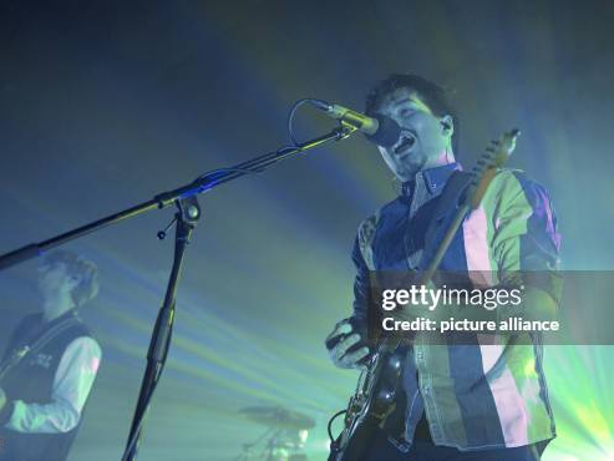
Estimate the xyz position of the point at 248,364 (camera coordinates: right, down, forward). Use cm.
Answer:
(-82, 186, 736)

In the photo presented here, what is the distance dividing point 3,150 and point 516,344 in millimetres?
5488

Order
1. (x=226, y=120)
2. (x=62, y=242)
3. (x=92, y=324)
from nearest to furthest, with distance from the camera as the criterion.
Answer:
(x=62, y=242) → (x=226, y=120) → (x=92, y=324)

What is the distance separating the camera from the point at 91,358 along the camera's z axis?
13.0ft

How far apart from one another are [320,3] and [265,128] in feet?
4.43

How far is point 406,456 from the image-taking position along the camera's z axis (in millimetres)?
1898

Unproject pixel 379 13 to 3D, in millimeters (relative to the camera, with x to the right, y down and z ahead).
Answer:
(528, -1592, 3886)

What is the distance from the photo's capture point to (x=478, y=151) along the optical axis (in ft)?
15.3

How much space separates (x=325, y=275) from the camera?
630 cm

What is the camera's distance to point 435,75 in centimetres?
416

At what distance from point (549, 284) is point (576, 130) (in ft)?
9.18

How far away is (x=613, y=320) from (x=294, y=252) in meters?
3.75

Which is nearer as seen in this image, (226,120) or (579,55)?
(579,55)

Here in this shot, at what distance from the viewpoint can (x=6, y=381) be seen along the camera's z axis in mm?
4194

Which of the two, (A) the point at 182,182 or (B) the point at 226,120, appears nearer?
(B) the point at 226,120

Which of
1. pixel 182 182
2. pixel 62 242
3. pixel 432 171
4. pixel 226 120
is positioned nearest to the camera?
pixel 62 242

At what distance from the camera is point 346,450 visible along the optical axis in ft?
6.58

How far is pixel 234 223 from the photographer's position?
239 inches

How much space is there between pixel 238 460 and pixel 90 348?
14.0 ft

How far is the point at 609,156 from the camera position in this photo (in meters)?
4.27

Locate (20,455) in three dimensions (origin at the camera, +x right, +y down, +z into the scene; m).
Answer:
(-2.02, 1.58, 3.70)

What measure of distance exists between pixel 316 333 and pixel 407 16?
171 inches

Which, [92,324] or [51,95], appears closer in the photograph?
[51,95]
